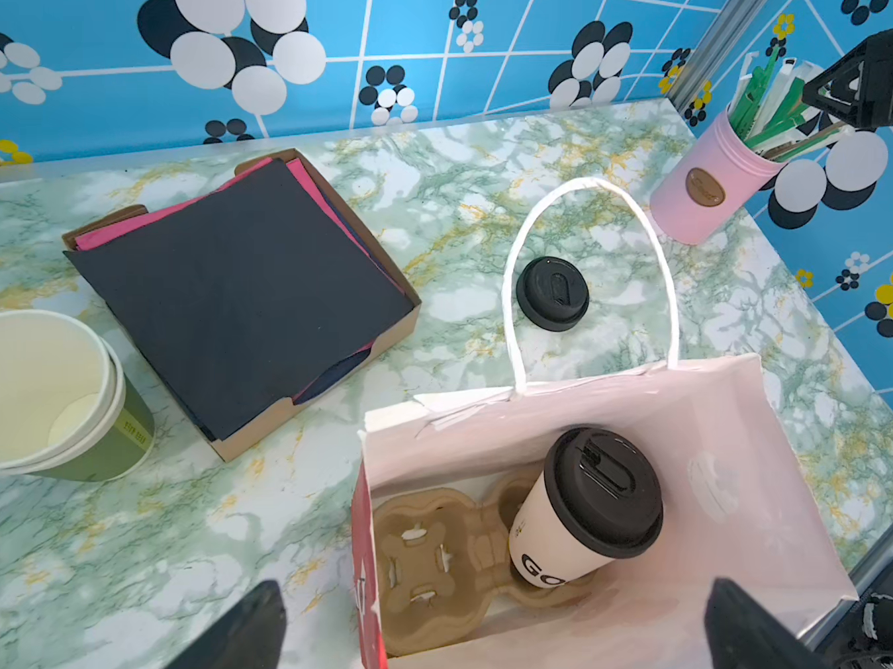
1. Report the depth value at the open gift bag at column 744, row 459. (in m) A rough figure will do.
roughly 0.27 metres
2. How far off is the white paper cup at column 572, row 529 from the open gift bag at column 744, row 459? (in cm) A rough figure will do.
roughly 11 centimetres
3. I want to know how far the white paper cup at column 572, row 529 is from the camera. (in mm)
roughly 259 millimetres
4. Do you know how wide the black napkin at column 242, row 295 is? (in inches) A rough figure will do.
roughly 7 inches
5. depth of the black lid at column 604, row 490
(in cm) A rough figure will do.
roughly 27 centimetres
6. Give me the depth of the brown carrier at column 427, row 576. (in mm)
roughly 335 millimetres
